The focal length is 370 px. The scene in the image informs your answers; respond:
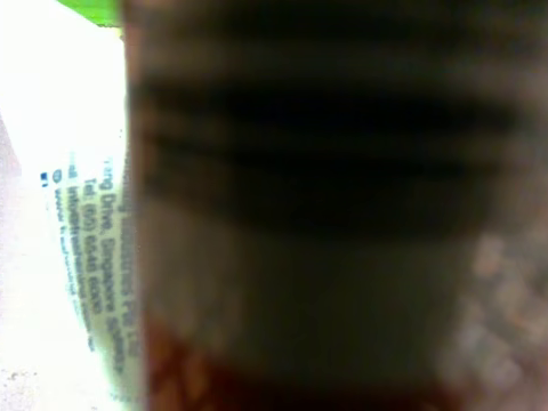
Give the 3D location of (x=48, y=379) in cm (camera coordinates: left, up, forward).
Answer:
(6.0, -4.7, 10.2)

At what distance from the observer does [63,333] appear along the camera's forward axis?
103 millimetres

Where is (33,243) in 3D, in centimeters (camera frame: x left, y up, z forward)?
(6.4, -1.0, 10.3)

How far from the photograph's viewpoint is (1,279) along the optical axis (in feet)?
0.333

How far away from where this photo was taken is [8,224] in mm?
102

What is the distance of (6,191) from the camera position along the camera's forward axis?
0.336ft

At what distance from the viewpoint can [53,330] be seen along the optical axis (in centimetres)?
10.3

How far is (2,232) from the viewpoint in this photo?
10.2 centimetres

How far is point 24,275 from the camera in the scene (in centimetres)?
10.2

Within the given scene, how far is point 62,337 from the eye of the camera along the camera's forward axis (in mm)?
103

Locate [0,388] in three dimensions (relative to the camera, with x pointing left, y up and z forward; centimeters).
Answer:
(7.2, -4.8, 10.1)

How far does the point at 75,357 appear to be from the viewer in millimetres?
103
